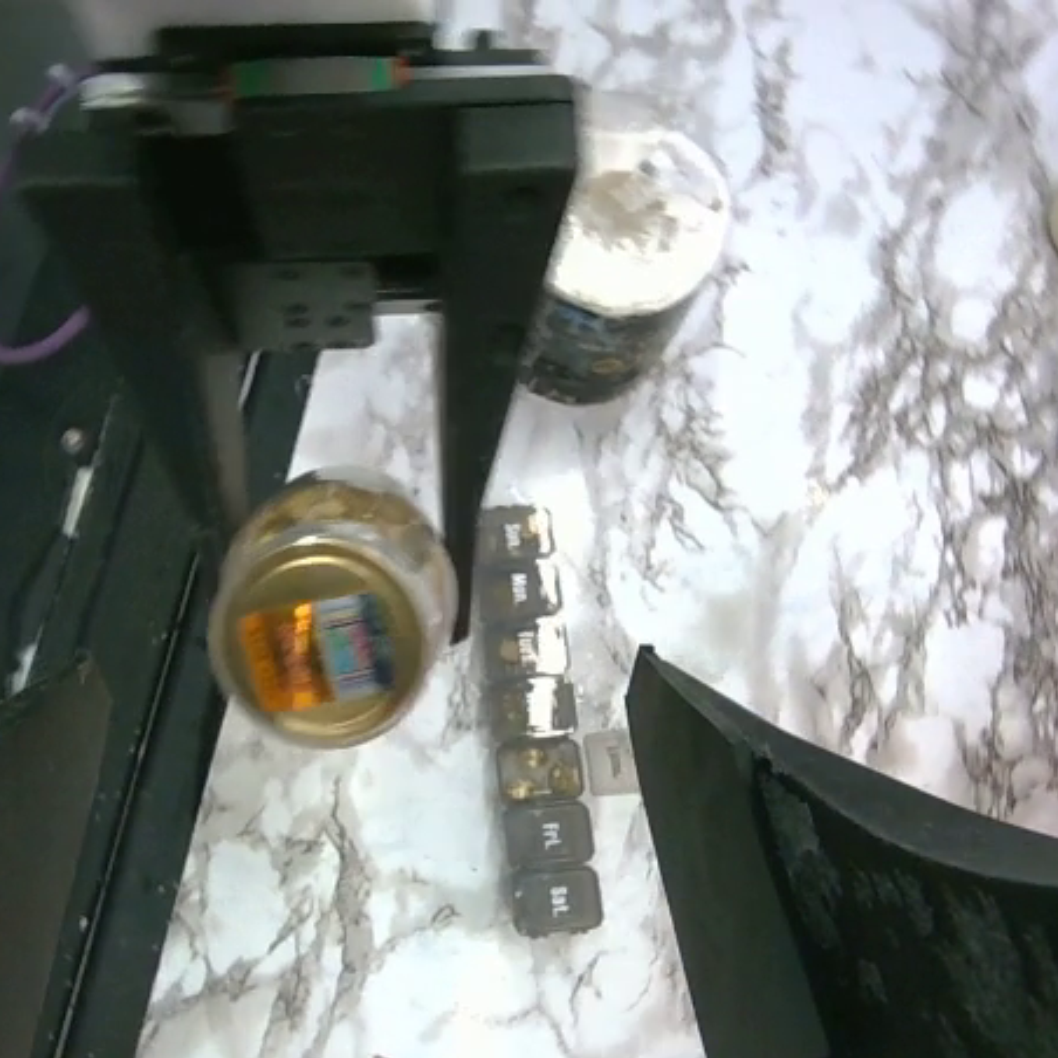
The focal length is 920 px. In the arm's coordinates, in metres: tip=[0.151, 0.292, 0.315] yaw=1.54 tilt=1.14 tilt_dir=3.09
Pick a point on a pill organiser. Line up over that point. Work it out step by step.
Pill organiser: at (539, 705)
Going straight down, the gripper lands at: (363, 698)
Error right in the picture ≈ 0.086 m
Error up in the picture ≈ 0.032 m
Picture right, in the arm's axes = (cos(yaw), sin(yaw)) = (cos(1.54), sin(1.54)) = (0.031, 1.000)
Picture up, in the arm's axes = (-sin(yaw), cos(yaw)) = (-1.000, 0.031)
Move = error right × picture right + error up × picture up = 0.086 × (0.031, 1.000) + 0.032 × (-1.000, 0.031) = (-0.029, 0.087) m
Target = tip + move = (0.151, 0.292) + (-0.029, 0.087) = (0.122, 0.379) m
Length of the move = √((-0.029)² + 0.087²) = 0.092 m
Lined up already (within 0.02 m)? 0.092 ≥ 0.02, so no
